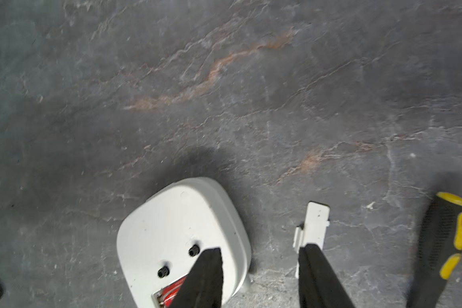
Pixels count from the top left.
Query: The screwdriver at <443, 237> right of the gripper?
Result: Yes.
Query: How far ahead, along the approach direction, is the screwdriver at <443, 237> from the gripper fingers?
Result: Approximately 6.2cm.
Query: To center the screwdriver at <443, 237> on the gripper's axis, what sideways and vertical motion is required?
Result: 11.8cm to the right, 5.7cm down.
